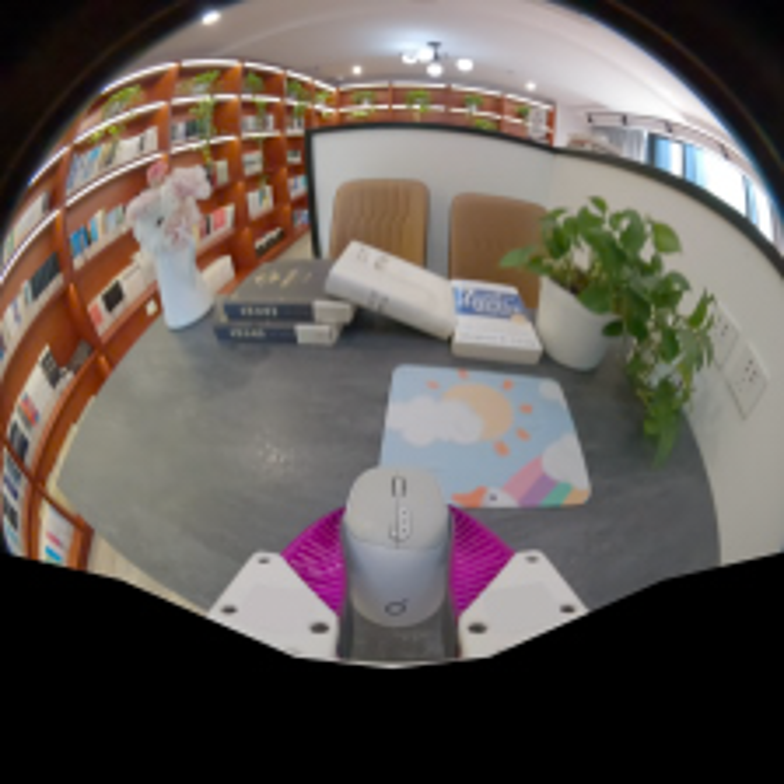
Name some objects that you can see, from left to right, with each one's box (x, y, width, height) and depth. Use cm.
- white flower vase: [154, 242, 60, 87], 50.3 cm
- book: [214, 298, 129, 48], 47.2 cm
- book: [224, 259, 133, 67], 48.4 cm
- book: [326, 242, 129, 98], 45.3 cm
- brown chair: [329, 178, 98, 88], 116.3 cm
- colorful mouse pad: [382, 368, 210, 140], 35.1 cm
- brown chair: [448, 192, 98, 116], 90.1 cm
- book: [452, 280, 90, 84], 48.1 cm
- white flower vase: [536, 276, 80, 95], 40.1 cm

